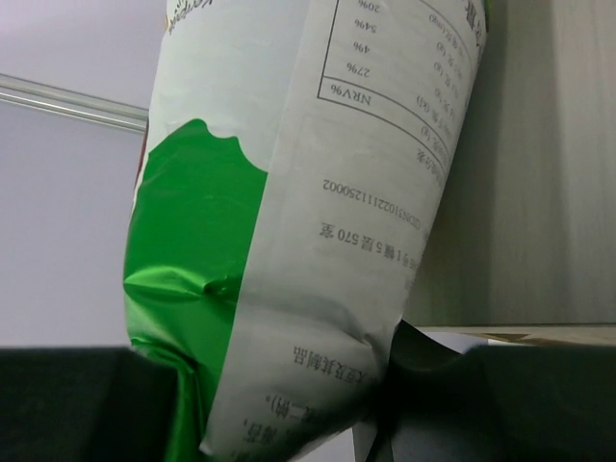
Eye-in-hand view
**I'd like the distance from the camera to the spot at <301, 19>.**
7.9cm

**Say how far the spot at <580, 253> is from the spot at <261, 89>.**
8.2cm

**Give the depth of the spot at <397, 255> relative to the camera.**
8.3cm

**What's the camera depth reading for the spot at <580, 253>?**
8.7cm

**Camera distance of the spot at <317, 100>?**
7.7cm

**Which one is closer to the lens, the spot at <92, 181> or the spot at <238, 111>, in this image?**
the spot at <238, 111>

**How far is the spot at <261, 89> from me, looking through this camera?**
7.8cm

